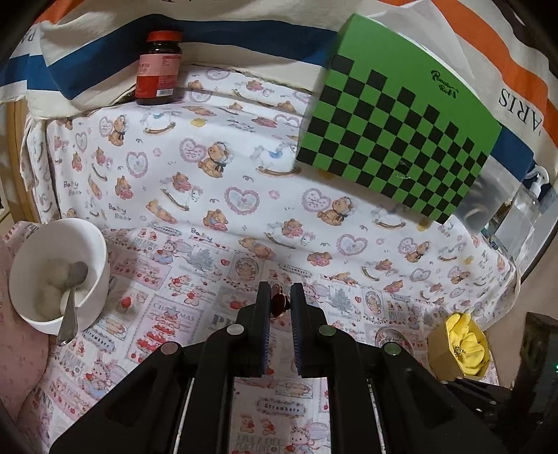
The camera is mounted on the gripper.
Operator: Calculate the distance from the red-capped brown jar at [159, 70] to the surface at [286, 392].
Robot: About 36.0 cm.
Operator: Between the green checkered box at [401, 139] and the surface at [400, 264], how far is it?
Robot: Around 17.3 cm.
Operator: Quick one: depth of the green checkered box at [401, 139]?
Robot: It's 13.6 cm away.
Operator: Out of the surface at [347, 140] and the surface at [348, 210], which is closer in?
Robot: The surface at [347, 140] is nearer the lens.
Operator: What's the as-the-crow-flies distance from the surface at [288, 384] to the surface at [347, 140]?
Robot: Around 20.8 cm.
